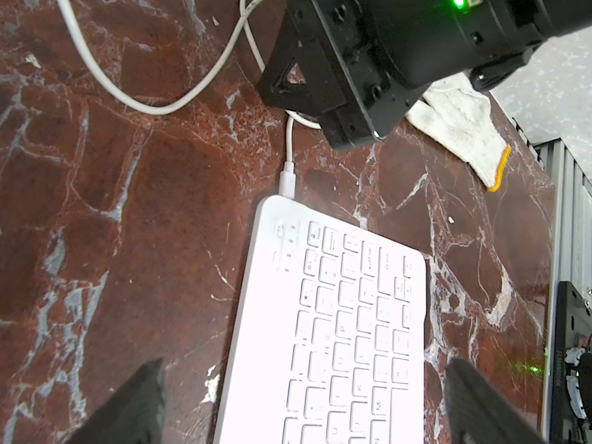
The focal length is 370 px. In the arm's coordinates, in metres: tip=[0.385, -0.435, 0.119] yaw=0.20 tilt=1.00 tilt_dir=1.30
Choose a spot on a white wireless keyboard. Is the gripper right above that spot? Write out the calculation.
White wireless keyboard: pixel (319, 425)
Going straight down, the gripper lands at: (179, 355)
Error right in the picture ~ 0.081 m
Error up in the picture ~ -0.037 m
Picture right, in the arm's axes = (cos(yaw), sin(yaw)) = (cos(0.20), sin(0.20)) = (0.980, 0.199)
Picture up, in the arm's axes = (-sin(yaw), cos(yaw)) = (-0.199, 0.980)
Move = error right * picture right + error up * picture up = 0.081 * (0.980, 0.199) + (-0.037) * (-0.199, 0.980) = (0.087, -0.020) m
Target = tip + move = (0.385, -0.435) + (0.087, -0.020) = (0.472, -0.455) m
Distance to move = sqrt(0.087**2 + (-0.020)**2) = 0.089 m
Lined up (within 0.02 m)? 0.089 >= 0.02, so no
